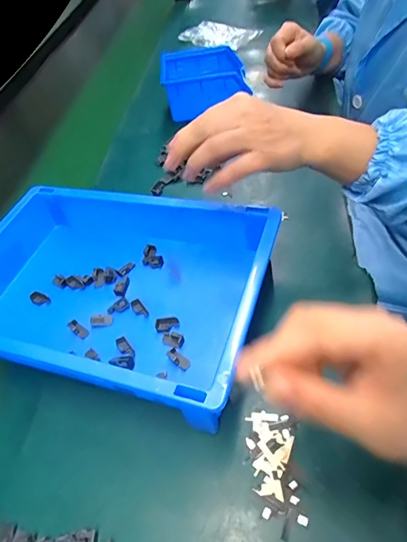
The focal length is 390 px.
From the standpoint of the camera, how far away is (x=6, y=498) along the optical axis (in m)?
0.309

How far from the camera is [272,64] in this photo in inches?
22.41

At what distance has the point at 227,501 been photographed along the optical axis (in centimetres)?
28.9

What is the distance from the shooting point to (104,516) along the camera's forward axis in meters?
0.291

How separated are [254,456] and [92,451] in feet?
0.434

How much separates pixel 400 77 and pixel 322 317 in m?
0.453

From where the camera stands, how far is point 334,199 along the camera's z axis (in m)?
0.469

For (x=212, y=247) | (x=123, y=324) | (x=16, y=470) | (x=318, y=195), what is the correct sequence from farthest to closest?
(x=318, y=195)
(x=212, y=247)
(x=123, y=324)
(x=16, y=470)

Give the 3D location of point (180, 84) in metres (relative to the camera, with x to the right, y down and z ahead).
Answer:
(-0.036, -0.290, 0.608)

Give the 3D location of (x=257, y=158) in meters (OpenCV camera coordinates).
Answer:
(0.046, -0.094, 0.328)

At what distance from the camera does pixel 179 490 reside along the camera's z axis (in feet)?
0.974

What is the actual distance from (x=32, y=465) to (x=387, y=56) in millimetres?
672

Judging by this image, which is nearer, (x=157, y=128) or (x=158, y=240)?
(x=158, y=240)

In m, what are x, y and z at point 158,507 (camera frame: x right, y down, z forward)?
(-0.033, 0.176, 0.291)

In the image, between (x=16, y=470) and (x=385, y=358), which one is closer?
(x=385, y=358)

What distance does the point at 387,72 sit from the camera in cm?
56.5

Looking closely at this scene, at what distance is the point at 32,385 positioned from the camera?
0.360 metres

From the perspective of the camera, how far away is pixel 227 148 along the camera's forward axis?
321 millimetres

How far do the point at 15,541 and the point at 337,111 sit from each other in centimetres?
72.0

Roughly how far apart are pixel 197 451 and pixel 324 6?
1.109 m

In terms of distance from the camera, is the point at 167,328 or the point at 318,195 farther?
the point at 318,195

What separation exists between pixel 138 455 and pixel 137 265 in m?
0.198

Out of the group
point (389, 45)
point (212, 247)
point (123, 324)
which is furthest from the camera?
point (389, 45)
